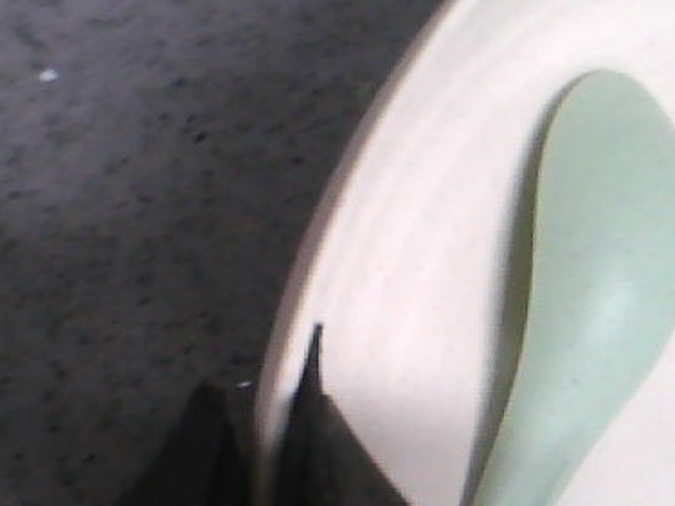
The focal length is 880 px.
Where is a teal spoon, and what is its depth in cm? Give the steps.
Location: (616, 215)
Edge pixels: (555, 501), (642, 88)
Size in pixels = √((642 − 555)² + (501 − 88)²) = 422 px
Physical size ≈ 8.3 cm
Depth = focal length × physical size / size in pixels = 880 × 8.3 / 422 = 17.3 cm
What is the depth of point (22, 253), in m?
0.175
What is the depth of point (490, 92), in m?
0.154
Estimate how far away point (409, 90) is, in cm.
13.2
